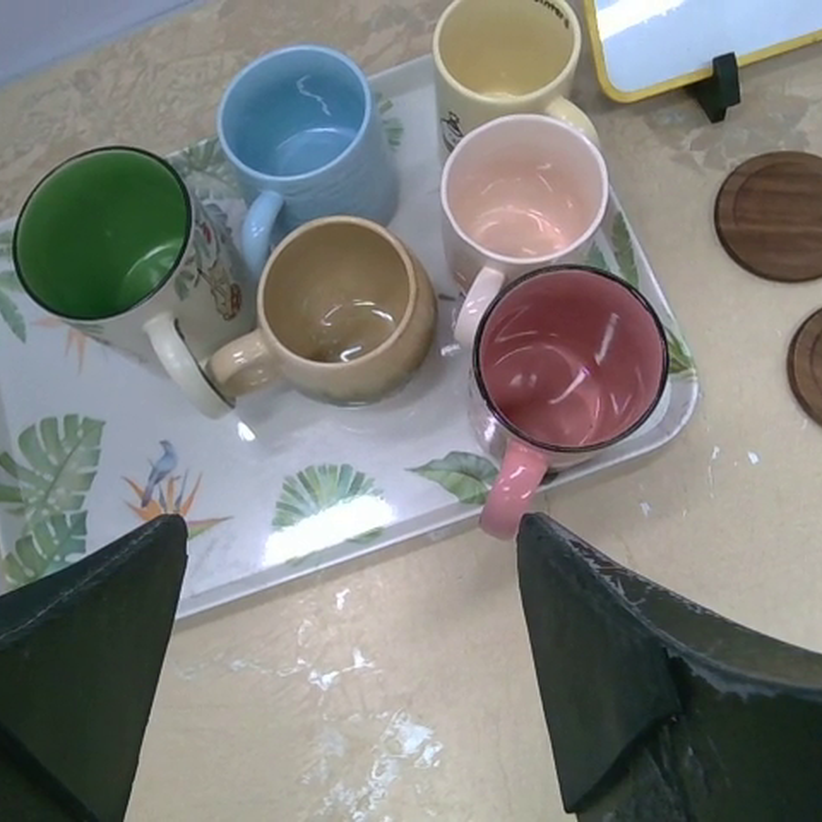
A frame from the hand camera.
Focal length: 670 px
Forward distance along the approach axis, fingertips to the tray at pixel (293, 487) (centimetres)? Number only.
17.0
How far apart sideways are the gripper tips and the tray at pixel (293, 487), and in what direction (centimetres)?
left 5.0
